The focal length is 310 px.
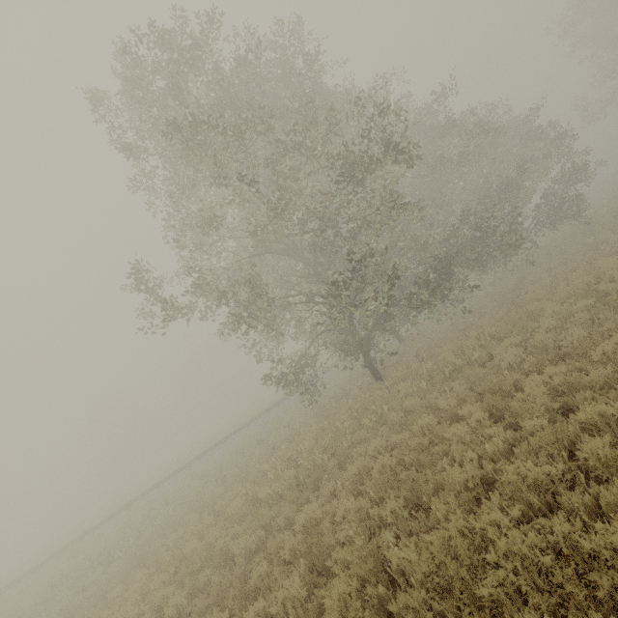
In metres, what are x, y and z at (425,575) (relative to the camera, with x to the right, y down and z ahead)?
(1.65, 3.77, 4.38)

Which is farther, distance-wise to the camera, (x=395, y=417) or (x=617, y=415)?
(x=395, y=417)

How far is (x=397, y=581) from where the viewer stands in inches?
191

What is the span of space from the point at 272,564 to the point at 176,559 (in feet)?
14.5

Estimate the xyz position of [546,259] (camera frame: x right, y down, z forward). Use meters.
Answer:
(15.45, -3.24, 20.14)

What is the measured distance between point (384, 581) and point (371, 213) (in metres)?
9.83

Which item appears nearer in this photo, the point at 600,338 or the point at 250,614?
the point at 250,614

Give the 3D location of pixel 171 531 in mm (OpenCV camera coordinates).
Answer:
(-5532, 8948, 12422)

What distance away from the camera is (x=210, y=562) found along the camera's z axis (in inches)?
342

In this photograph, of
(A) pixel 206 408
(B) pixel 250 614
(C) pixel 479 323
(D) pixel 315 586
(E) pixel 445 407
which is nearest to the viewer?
(B) pixel 250 614

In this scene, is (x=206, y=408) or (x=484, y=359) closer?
(x=484, y=359)

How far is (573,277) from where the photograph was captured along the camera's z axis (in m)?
12.3

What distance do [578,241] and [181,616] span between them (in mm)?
23468

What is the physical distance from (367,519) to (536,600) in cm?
365

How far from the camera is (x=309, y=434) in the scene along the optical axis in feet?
43.4

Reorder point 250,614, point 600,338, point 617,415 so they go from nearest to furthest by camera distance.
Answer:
point 617,415, point 250,614, point 600,338

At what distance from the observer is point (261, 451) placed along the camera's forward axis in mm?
16344

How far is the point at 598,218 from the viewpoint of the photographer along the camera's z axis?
867 inches

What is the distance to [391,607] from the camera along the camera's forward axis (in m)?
3.91
